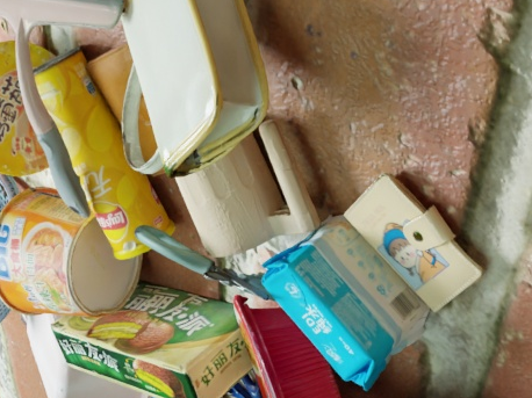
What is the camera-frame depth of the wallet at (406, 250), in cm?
87.5
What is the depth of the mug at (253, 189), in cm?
94.5
